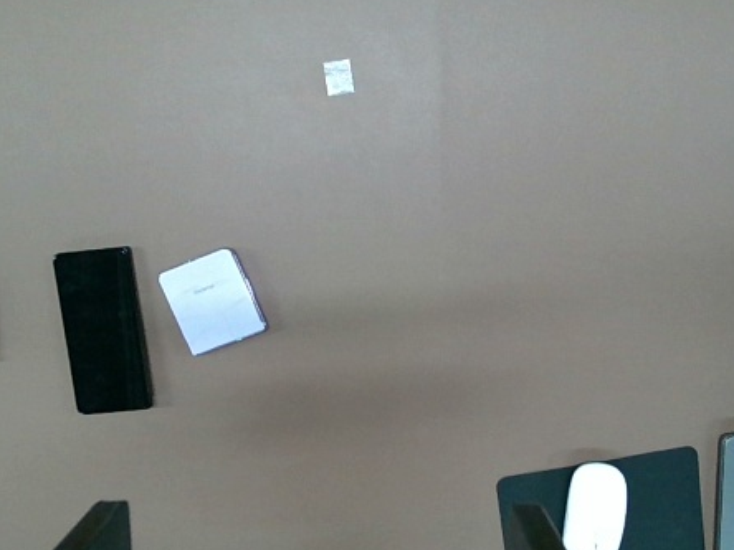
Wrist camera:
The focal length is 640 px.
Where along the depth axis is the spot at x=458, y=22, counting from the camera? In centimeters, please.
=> 57.1 cm
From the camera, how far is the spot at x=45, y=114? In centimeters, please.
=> 57.2 cm
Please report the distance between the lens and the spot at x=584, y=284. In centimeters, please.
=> 61.7 cm
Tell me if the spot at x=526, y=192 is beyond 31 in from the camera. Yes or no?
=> no
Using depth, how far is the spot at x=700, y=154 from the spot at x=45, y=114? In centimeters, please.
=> 60.3 cm
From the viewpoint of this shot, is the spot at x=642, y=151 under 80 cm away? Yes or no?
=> yes
